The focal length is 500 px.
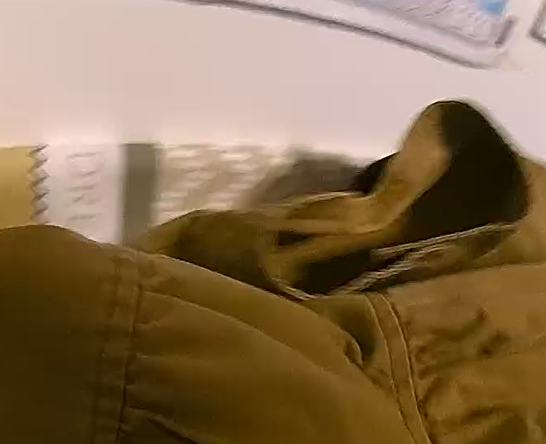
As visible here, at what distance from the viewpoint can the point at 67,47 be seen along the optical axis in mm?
241

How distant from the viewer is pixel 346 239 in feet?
0.711

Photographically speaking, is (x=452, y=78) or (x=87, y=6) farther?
(x=452, y=78)

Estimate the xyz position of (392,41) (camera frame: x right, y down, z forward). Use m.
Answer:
(0.077, -0.124, 0.314)

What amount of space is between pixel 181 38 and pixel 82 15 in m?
0.056

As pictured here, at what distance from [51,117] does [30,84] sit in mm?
24

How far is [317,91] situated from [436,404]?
220 mm

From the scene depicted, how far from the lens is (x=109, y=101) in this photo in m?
0.271

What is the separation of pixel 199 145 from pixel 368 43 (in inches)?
4.97

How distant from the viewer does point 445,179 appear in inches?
9.83

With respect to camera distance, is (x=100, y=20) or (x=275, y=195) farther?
(x=275, y=195)

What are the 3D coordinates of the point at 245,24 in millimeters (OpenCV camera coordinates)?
(-16, -114, 273)

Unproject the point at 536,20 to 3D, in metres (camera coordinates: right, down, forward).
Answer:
(0.200, -0.171, 0.335)

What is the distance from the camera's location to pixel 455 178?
25.0cm

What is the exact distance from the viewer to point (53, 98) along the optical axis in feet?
0.835

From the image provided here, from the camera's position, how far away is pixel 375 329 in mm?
169

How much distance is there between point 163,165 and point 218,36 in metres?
0.084

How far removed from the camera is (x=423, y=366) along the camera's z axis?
0.170 meters

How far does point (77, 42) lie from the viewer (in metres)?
0.241

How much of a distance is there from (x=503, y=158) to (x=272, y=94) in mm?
144
